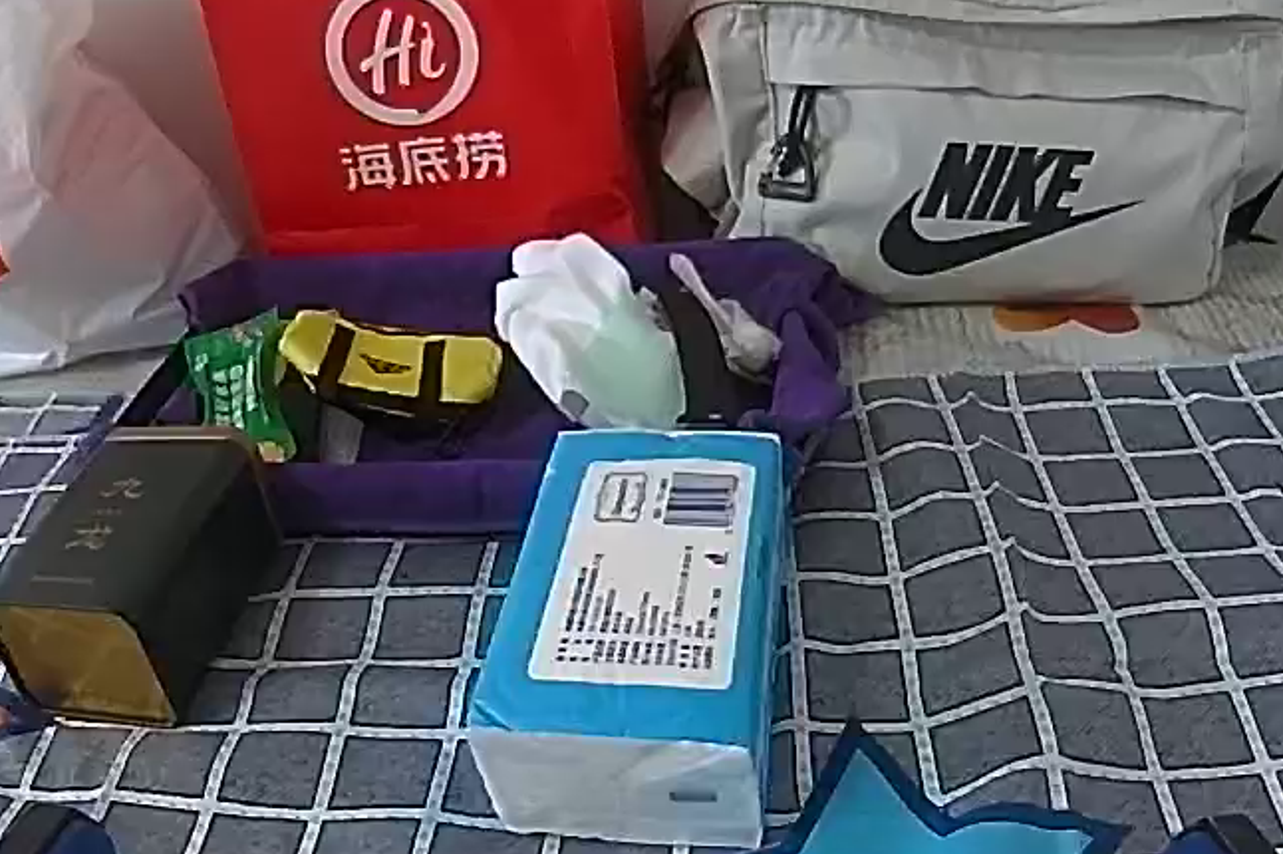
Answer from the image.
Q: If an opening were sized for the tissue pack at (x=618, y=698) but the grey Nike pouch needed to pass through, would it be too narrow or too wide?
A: too narrow
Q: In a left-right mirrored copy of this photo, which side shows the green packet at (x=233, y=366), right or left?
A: right
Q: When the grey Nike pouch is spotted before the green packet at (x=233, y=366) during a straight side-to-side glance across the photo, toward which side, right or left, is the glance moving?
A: left
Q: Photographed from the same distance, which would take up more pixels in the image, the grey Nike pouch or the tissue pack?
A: the grey Nike pouch
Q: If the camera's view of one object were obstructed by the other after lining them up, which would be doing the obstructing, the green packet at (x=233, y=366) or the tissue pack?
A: the tissue pack
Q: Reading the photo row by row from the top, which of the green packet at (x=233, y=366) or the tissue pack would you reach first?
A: the green packet
